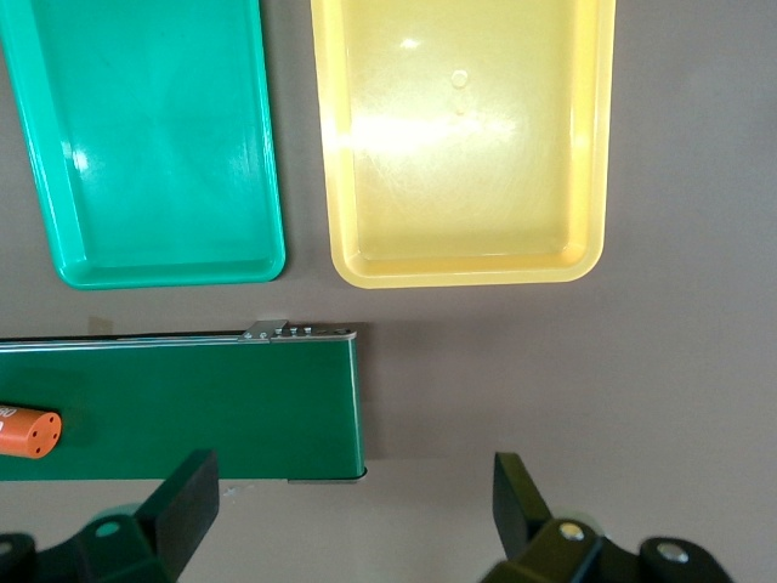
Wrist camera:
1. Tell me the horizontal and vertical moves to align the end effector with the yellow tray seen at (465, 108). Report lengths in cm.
8.5 cm to the right / 20.3 cm up.
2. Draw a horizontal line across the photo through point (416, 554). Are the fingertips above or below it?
Above.
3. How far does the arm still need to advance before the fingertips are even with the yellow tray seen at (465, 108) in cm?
31.3 cm.
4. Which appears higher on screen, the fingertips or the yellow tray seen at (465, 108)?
The yellow tray seen at (465, 108).
